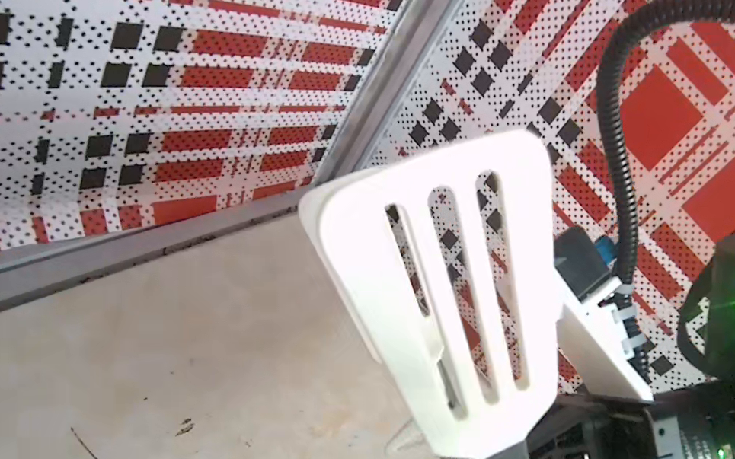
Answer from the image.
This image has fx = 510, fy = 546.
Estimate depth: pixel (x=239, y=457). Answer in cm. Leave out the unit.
43.0
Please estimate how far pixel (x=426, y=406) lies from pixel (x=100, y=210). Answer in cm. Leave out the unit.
47.2
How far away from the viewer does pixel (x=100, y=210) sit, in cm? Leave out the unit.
53.7
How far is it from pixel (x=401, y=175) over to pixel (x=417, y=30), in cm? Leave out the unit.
52.4
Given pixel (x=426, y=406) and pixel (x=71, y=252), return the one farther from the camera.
pixel (x=71, y=252)
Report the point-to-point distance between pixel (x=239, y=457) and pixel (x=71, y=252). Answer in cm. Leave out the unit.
21.8
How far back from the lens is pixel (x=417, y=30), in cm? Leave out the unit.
60.5
